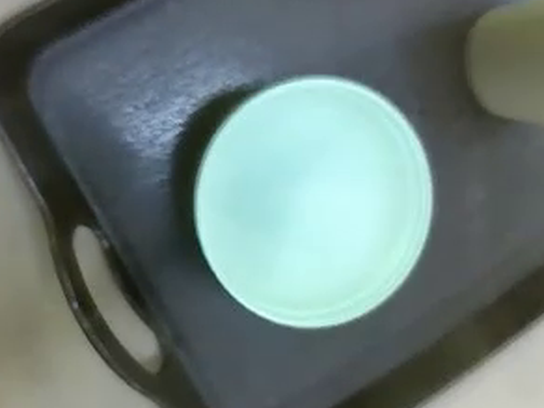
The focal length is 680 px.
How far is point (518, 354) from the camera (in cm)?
43.9
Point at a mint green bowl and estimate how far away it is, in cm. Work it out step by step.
Pixel: (312, 187)
Opposite edges: (312, 77), (312, 326)
Size in the image = 326 - 77 = 249 px
True size ≈ 12.2 cm
Depth = focal length · true size / size in the image = 680 · 12.2 / 249 = 33.3 cm
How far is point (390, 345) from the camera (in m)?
0.40
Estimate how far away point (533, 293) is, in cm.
40.9
